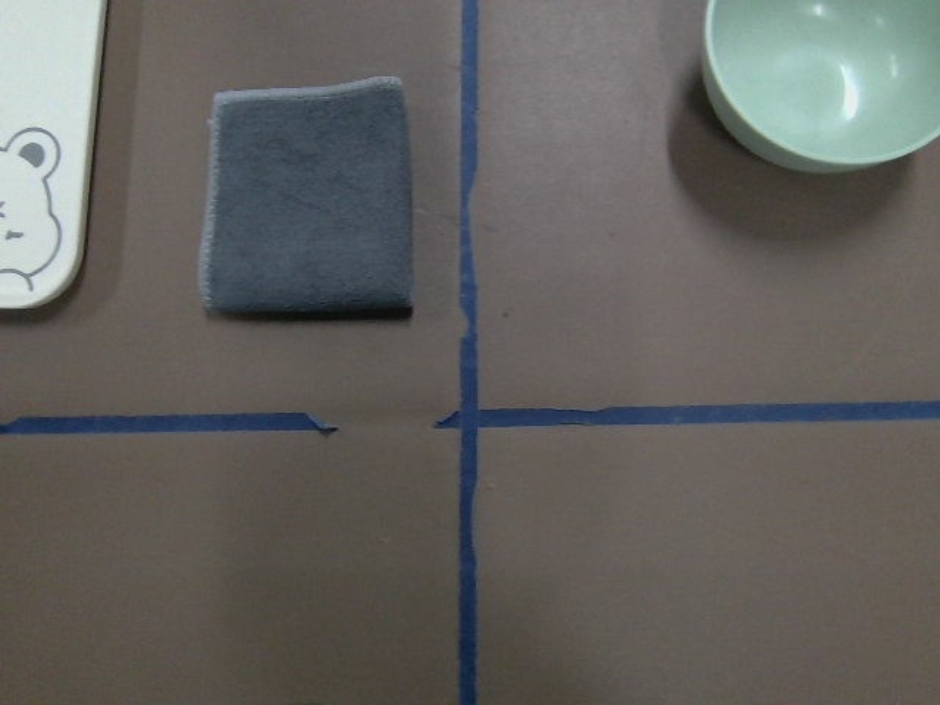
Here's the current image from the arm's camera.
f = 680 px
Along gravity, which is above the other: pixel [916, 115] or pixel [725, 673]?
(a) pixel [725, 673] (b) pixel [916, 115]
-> b
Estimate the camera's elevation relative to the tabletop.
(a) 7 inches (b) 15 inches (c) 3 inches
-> b
